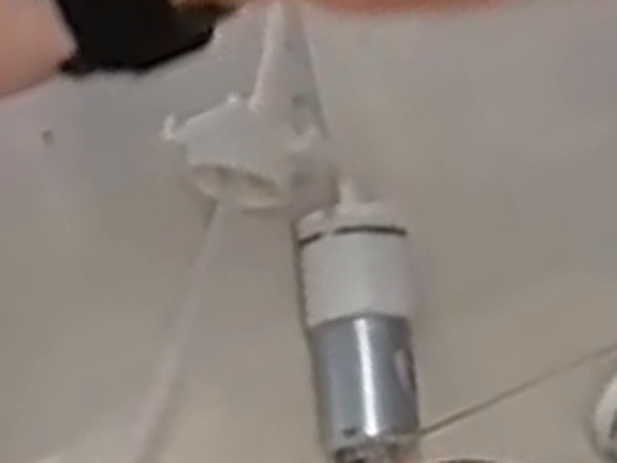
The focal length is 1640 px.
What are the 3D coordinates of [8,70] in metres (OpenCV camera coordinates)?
(-0.059, -0.032, 0.322)

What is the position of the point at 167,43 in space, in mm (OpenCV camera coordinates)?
(-28, -37, 324)

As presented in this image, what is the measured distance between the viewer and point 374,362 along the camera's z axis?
0.390 metres

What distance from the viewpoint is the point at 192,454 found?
0.406 metres

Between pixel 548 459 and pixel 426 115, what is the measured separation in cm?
9.3

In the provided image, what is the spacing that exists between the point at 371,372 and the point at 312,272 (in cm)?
2.9

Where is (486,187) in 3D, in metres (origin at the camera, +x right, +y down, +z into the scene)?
(0.046, -0.011, 0.427)

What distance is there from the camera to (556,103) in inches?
16.98

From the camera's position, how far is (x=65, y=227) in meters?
0.431

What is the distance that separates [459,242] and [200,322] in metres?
0.069

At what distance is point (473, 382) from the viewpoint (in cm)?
41.3

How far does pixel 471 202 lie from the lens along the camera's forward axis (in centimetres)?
42.6

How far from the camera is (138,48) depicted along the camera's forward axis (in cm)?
32.2

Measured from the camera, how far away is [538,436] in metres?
0.408

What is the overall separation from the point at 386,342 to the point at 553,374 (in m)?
0.049

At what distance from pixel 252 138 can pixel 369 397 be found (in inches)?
2.90

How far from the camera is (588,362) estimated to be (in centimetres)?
41.6

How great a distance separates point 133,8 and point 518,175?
14.6 cm
